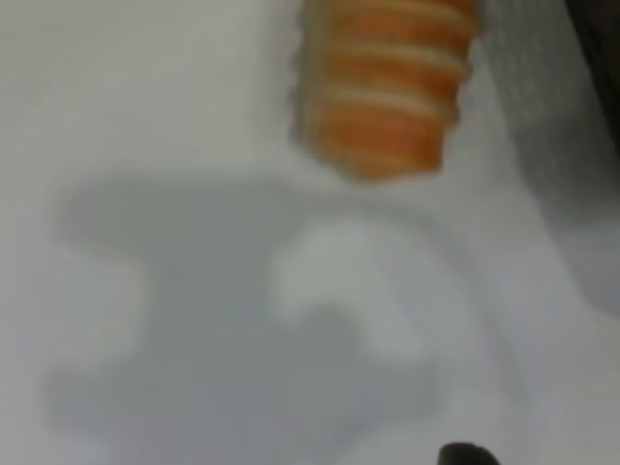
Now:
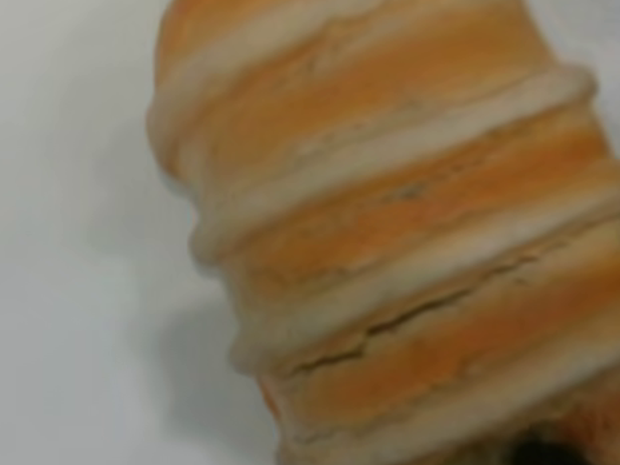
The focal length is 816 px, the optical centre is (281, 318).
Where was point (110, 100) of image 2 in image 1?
out of view
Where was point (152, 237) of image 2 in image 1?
out of view
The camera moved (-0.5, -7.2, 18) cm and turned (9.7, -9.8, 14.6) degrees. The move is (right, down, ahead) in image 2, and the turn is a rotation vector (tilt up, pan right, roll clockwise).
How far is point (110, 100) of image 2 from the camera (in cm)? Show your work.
Same point in image 1: out of view, so can't triangulate
Estimated depth ≈ 16.4 cm
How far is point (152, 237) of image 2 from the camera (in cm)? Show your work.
Same point in image 1: out of view, so can't triangulate
Estimated depth ≈ 16.1 cm
